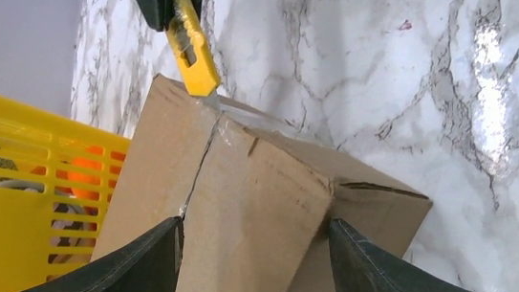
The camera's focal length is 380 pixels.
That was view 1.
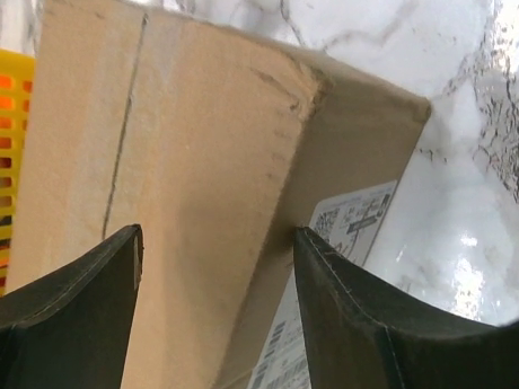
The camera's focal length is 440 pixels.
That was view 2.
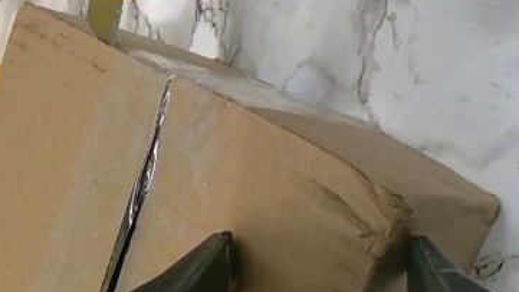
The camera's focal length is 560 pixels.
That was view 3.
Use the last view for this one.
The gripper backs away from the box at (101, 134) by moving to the right.
